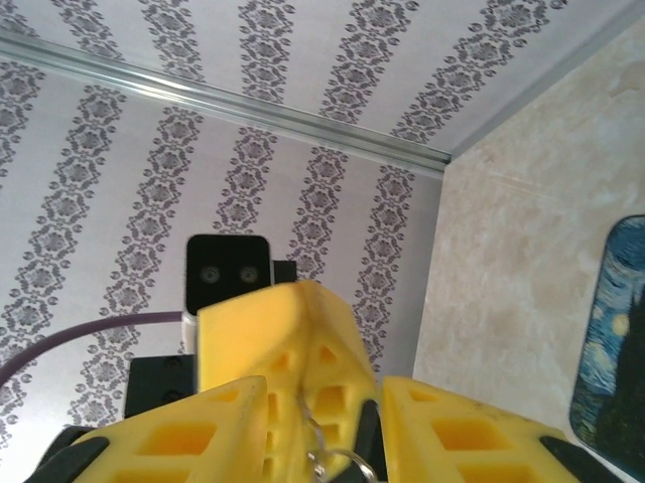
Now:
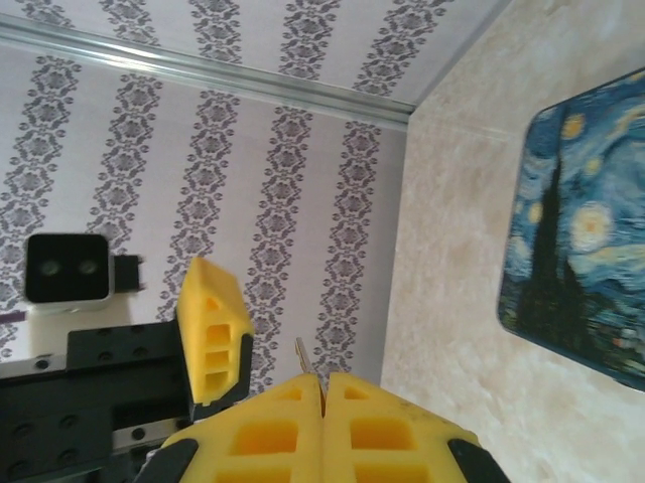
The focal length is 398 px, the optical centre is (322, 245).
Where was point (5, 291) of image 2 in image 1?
[32, 315]
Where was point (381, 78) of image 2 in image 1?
[420, 127]
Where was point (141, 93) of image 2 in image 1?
[182, 125]
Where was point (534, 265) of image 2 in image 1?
[618, 381]
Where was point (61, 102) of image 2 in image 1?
[104, 130]
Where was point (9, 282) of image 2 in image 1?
[36, 306]
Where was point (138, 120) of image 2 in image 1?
[177, 152]
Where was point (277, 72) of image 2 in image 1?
[317, 114]
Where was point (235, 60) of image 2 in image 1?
[277, 100]
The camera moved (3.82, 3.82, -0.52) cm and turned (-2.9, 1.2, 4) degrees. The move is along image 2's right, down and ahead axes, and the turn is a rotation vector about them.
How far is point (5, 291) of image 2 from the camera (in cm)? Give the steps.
Same point in image 1: (32, 315)
Lens distortion: small
Without the rotation = (32, 315) rotated by (2.9, -1.2, -4) degrees = (27, 316)
Shift in y = 316 - 291 = 25 px
Pixels from centre = 316 - 245 = 71 px
Depth = (focal length * move down - pixels from centre * move ahead) / shift = (398 * 3.82 - 71 * (-0.52)) / 25 = (1520.36 - (-36.92)) / 25 = 1557.28 / 25 = 62.3 cm
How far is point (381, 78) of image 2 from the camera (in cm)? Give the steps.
Same point in image 1: (420, 127)
Lens distortion: small
Without the rotation = (420, 127) rotated by (2.9, -1.2, -4) degrees = (404, 99)
Shift in x = 404 - 381 = 23 px
Pixels from centre = 404 - 322 = 82 px
Depth = (focal length * move right - pixels from centre * move ahead) / shift = (398 * 3.82 - 82 * (-0.52)) / 23 = (1520.36 - (-42.64)) / 23 = 1563 / 23 = 68.0 cm
